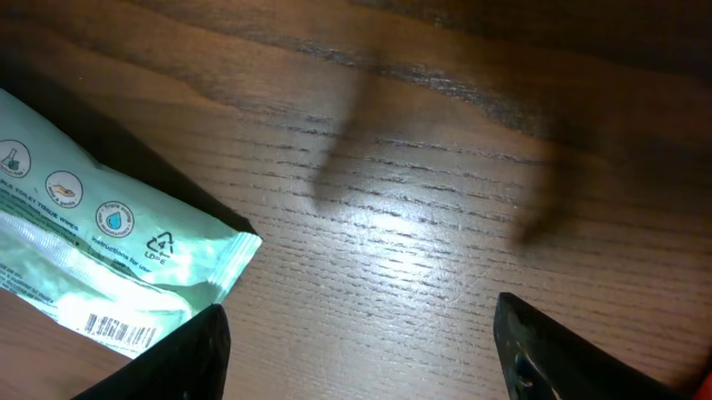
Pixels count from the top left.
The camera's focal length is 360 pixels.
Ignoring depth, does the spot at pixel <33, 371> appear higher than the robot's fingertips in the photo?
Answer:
No.
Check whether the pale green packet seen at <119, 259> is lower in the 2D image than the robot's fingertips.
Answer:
No.
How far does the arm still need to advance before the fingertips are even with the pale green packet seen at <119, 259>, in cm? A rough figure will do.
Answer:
3 centimeters.
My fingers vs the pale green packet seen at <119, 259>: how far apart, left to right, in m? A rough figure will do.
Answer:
0.08 meters left.
